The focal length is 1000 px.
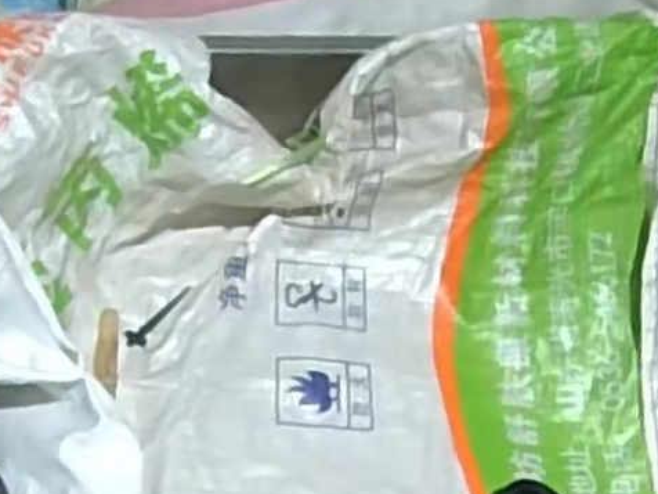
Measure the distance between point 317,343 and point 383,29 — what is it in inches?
12.46

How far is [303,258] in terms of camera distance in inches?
35.49

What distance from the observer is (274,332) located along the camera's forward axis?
85.7 centimetres

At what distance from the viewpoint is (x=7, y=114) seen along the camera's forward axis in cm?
76.4

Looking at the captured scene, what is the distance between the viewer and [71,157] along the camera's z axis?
80.7cm

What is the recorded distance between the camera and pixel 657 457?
0.85 meters

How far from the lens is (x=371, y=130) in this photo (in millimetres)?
904

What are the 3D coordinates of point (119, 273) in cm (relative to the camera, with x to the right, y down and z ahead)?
(-18.8, 2.4, 87.6)

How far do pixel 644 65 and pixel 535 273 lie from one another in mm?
193

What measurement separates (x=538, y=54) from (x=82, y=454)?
0.55m

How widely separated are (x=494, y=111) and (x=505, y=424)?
0.869 ft

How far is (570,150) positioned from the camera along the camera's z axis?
901mm

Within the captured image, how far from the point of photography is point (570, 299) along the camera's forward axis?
2.944ft

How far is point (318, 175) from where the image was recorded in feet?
2.85

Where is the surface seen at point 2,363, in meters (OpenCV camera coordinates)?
(-0.175, 0.062, 0.515)

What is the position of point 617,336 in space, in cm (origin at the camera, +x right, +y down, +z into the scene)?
(24.0, 7.9, 88.3)
